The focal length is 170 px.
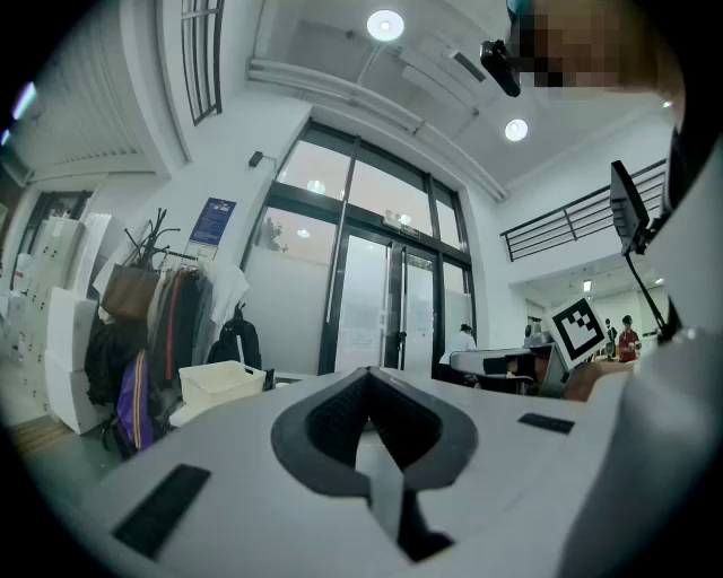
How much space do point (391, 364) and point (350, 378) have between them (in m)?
2.06

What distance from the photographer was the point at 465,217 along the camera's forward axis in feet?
10.60

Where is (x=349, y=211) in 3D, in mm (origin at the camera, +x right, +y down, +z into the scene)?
(-186, -929, 2026)

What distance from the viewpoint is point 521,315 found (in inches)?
127.68

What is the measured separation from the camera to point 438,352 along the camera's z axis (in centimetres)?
222.6

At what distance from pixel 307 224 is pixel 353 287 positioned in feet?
3.03

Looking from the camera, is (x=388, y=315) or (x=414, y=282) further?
(x=414, y=282)

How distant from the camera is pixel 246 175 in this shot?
132.3 cm

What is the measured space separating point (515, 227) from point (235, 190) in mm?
5128

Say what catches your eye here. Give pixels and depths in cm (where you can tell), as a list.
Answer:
- clothes rack (157,304)
- white basket (220,384): 65.9 cm

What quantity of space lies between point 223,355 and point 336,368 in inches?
44.16

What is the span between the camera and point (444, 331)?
2.34 metres

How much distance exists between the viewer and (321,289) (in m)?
1.80

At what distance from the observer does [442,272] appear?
252.5 cm

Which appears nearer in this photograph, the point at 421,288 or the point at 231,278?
the point at 231,278

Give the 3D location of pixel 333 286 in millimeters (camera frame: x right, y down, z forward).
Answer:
(-325, 3, 1781)

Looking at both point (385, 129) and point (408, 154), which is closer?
point (385, 129)

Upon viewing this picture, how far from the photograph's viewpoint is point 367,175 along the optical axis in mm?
2429
